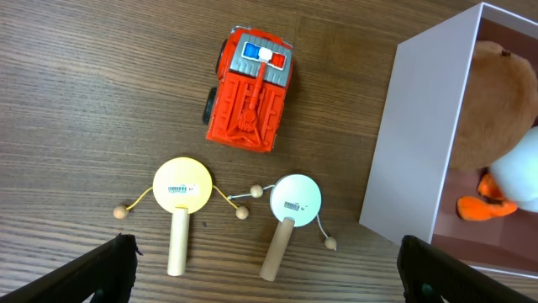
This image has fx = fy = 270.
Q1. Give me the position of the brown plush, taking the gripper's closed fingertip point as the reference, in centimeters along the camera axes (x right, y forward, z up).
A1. (18.1, 11.6, 6.8)

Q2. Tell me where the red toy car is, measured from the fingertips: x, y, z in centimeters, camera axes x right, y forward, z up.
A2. (-0.9, 9.1, 9.4)

